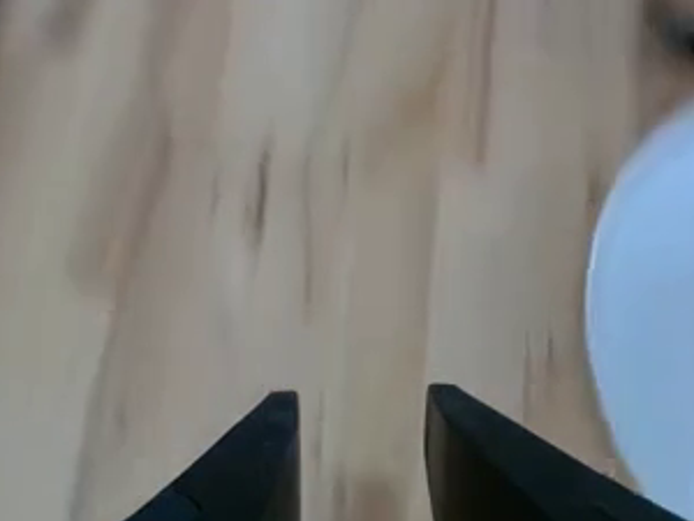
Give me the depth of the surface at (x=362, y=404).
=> approximately 308 mm
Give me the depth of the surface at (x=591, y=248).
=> approximately 322 mm
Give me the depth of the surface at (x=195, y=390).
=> approximately 299 mm
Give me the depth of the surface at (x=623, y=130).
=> approximately 380 mm
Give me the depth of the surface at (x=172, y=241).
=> approximately 321 mm
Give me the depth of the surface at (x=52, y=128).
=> approximately 332 mm
